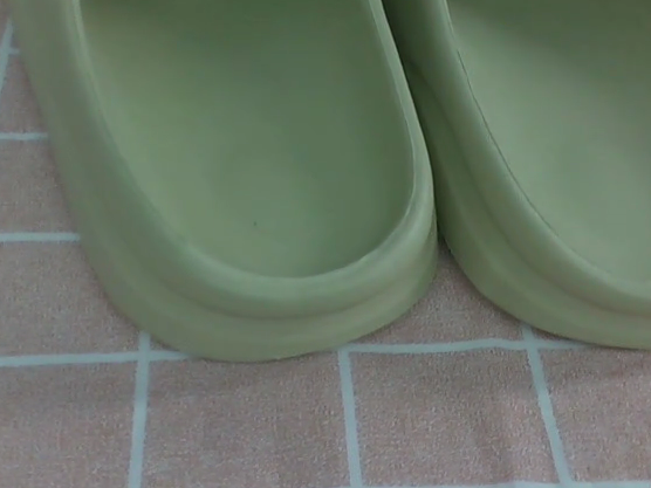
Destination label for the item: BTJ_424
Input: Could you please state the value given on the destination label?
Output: The destination label gives the value BTJ_424.
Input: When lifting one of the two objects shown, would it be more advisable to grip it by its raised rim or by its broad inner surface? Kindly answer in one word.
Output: Rim.
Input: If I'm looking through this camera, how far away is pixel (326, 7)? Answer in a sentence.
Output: Pixel (326, 7) sits about 0.299 metres away.
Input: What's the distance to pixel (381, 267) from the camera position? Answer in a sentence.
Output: The depth is 0.249 metres.
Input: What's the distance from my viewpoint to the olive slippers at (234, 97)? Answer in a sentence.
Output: It's roughly 0.296 metres from the lens.
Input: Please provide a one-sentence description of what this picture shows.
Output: The picture shows the rounded ends of a pair of pale green slippers resting side by side on a pinkish cloth with a white grid pattern.
